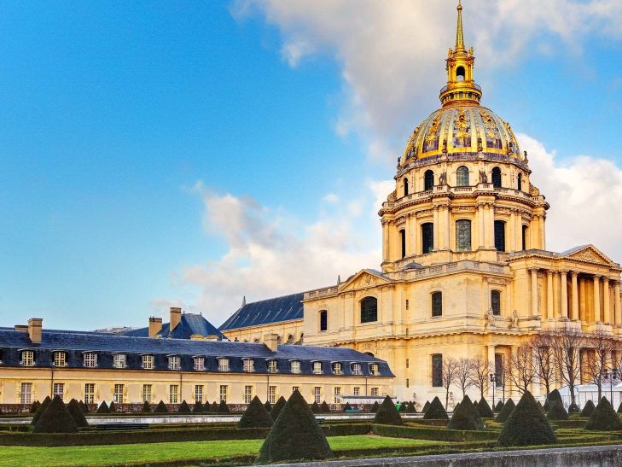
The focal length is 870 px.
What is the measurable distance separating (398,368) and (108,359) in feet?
98.8

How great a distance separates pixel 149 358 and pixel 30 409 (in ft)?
32.1

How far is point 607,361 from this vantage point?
72920 mm

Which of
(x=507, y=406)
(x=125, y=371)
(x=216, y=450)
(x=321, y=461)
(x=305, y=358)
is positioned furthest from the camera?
(x=305, y=358)

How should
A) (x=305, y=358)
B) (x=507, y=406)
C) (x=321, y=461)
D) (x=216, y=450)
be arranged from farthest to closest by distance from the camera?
(x=305, y=358) > (x=507, y=406) > (x=216, y=450) > (x=321, y=461)

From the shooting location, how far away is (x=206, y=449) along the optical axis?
24298 mm

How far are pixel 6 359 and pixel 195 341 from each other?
14510mm

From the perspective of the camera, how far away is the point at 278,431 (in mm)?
16660

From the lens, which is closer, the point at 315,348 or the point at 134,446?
the point at 134,446

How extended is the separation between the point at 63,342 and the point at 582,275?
45863 millimetres

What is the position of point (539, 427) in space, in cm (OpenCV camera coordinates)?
(538, 456, 2053)

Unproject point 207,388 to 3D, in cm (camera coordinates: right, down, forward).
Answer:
(-699, 1046, 5918)

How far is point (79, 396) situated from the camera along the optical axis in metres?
54.1

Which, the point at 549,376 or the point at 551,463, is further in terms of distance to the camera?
the point at 549,376

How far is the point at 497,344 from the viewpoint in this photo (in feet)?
239

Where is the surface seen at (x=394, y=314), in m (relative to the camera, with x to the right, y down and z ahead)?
(7.57, 7.34, 78.91)

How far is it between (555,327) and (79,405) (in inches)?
1649

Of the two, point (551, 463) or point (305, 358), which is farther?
point (305, 358)

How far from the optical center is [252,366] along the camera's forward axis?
203ft

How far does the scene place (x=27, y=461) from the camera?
20.6m

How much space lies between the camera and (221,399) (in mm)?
59341

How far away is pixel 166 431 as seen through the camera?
1108 inches

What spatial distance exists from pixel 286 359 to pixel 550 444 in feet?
148
